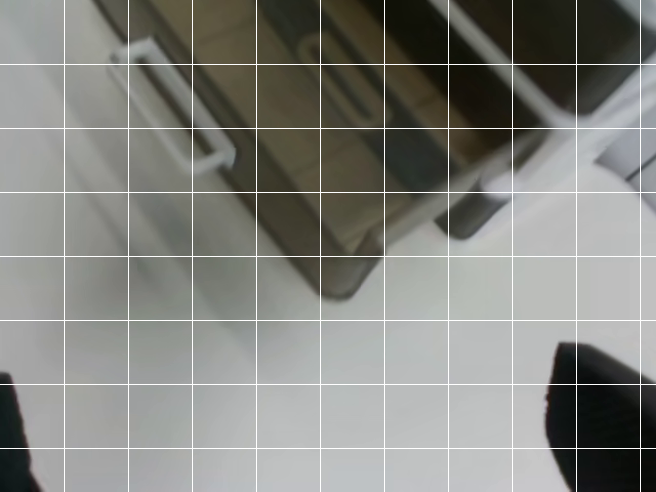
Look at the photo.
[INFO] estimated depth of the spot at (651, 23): 254 millimeters.
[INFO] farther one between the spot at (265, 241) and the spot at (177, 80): The spot at (265, 241).
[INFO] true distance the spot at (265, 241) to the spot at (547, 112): 229 millimeters.
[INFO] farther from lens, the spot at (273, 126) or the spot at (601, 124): The spot at (273, 126).
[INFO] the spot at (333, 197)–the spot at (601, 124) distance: 186 millimeters.
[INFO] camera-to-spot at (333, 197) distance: 389 millimeters.
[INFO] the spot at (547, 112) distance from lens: 305 millimeters.
